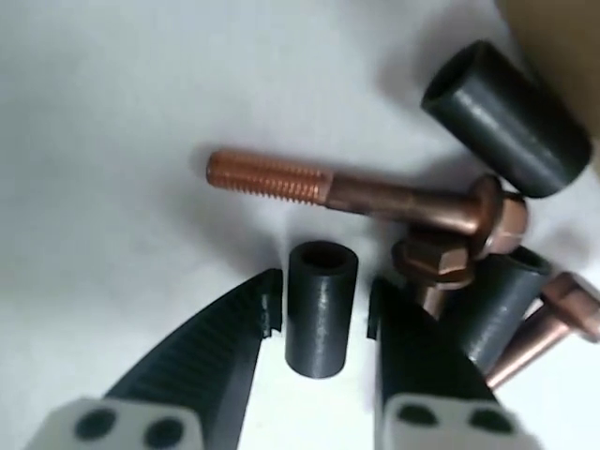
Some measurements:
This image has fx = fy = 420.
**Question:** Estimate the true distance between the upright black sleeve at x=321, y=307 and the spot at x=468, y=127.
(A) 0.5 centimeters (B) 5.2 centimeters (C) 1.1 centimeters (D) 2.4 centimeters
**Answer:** B

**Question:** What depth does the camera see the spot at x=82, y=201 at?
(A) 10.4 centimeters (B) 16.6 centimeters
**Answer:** A

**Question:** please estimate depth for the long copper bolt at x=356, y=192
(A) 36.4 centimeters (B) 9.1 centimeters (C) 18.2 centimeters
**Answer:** B

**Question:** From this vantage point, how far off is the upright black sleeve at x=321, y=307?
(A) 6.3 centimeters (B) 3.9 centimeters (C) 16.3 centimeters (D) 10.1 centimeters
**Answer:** D

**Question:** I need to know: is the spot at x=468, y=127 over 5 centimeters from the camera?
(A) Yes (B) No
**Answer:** A

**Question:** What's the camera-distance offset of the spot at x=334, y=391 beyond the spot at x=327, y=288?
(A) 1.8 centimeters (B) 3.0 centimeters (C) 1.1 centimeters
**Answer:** B

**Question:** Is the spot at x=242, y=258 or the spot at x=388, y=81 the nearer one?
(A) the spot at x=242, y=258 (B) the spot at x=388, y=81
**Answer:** B

